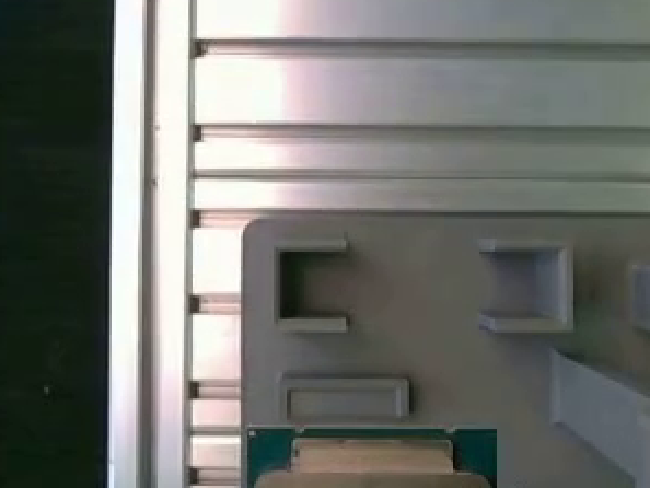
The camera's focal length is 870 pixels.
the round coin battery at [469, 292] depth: Not in the image
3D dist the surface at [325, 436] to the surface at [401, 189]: 0.246m
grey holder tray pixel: [497, 324]
